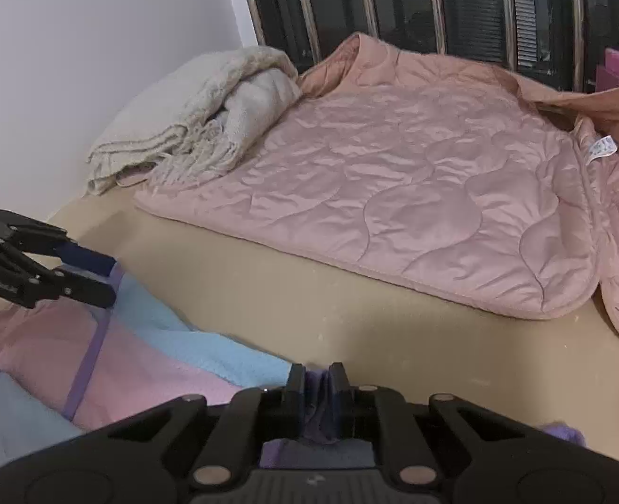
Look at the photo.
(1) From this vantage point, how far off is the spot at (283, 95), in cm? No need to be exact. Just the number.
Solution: 49
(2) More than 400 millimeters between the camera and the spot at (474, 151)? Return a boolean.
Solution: false
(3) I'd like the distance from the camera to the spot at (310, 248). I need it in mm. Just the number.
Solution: 244
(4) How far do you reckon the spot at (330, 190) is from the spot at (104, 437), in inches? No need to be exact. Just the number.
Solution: 10
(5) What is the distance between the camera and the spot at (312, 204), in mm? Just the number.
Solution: 288
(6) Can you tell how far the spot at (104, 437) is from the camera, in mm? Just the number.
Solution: 58
